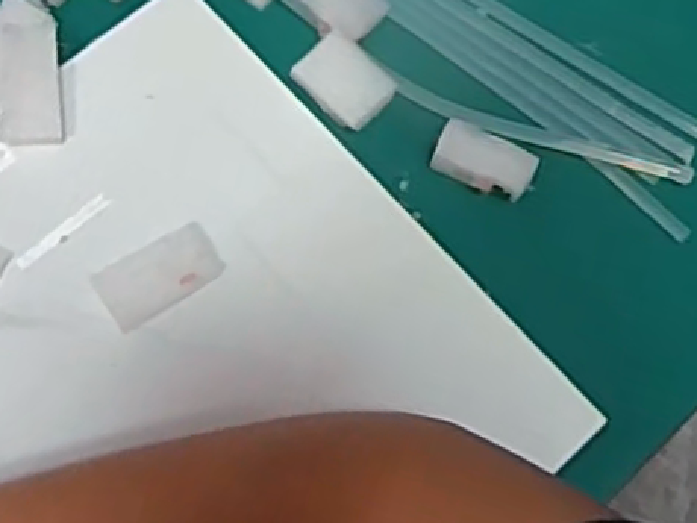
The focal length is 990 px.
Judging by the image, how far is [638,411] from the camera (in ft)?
1.471

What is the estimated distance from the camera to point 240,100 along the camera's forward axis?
47.8 centimetres

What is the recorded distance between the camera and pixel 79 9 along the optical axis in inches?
19.70

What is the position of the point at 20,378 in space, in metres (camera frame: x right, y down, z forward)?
(-0.146, 0.050, 0.440)

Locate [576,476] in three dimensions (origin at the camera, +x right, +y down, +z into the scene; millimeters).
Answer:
(96, 90, 436)

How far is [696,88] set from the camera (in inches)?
19.52

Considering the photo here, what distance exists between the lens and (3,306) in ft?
1.475

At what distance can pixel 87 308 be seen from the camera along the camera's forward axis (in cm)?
44.7

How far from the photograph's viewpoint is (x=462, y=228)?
47.6 cm

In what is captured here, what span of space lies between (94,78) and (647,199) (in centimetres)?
27.8

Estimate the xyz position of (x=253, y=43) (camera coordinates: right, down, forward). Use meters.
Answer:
(-0.048, -0.111, 0.491)

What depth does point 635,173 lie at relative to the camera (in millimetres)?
480

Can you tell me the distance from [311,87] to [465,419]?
6.73 inches

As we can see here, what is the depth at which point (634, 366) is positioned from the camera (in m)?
0.458
